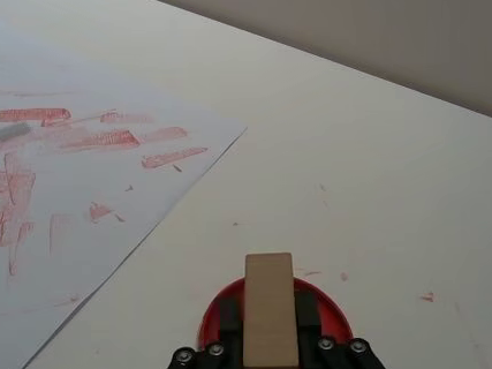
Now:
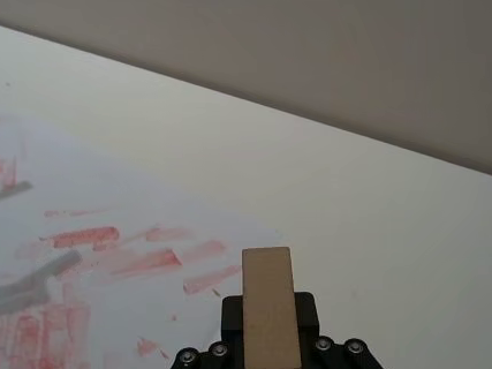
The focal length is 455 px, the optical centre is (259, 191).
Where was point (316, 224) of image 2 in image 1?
[282, 121]
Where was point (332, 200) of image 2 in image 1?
[298, 103]
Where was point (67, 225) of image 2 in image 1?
[12, 102]
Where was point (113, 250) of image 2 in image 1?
[64, 127]
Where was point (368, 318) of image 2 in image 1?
[335, 200]
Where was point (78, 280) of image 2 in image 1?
[23, 150]
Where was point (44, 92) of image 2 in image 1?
out of view
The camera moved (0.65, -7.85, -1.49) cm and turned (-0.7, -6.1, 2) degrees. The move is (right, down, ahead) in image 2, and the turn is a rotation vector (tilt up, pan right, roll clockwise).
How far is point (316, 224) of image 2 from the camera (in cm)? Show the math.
Same point in image 1: (282, 121)
Lens distortion: small
Without the rotation = (282, 121) rotated by (0.7, 6.1, -2) degrees = (328, 113)
Shift in y = 113 - 224 = -111 px
Pixels from centre = 113 - 191 = -78 px
Depth = (focal length * move down - pixels from centre * move ahead) / shift = (455 * (-7.85) - (-78) * (-1.49)) / (-111) = (-3571.75 - 116.22) / (-111) = -3687.97 / (-111) = 33.2 cm
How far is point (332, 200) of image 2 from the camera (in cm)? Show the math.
Same point in image 1: (298, 103)
Lens distortion: small
Without the rotation = (298, 103) rotated by (0.7, 6.1, -2) degrees = (344, 94)
Shift in y = 94 - 200 = -106 px
Pixels from centre = 94 - 191 = -97 px
Depth = (focal length * move down - pixels from centre * move ahead) / shift = (455 * (-7.85) - (-97) * (-1.49)) / (-106) = (-3571.75 - 144.53) / (-106) = -3716.28 / (-106) = 35.1 cm
